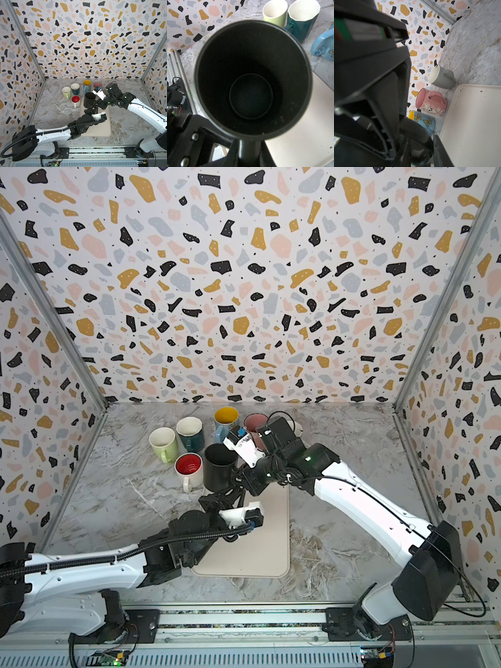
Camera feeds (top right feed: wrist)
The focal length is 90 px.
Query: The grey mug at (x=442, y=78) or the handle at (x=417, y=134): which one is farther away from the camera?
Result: Depth comparison of the grey mug at (x=442, y=78) and the handle at (x=417, y=134): the farther is the grey mug.
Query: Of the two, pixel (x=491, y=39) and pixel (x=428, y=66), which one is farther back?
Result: Comparing pixel (x=491, y=39) with pixel (x=428, y=66), the object at greater depth is pixel (x=428, y=66).
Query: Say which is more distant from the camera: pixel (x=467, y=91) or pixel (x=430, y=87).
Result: In terms of distance to the camera, between pixel (x=467, y=91) and pixel (x=430, y=87) the larger belongs to pixel (x=430, y=87).
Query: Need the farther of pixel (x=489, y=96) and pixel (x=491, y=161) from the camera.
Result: As for pixel (x=489, y=96) and pixel (x=491, y=161), the farther away is pixel (x=489, y=96).
